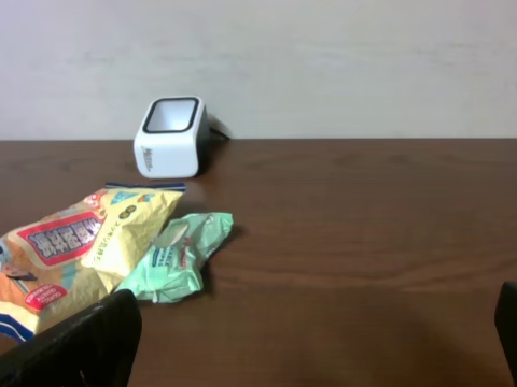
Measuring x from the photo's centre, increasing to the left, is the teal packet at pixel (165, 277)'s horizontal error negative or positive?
positive

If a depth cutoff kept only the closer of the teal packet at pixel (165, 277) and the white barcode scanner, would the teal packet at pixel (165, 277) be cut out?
no

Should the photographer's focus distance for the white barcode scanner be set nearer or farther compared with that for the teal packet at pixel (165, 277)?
farther

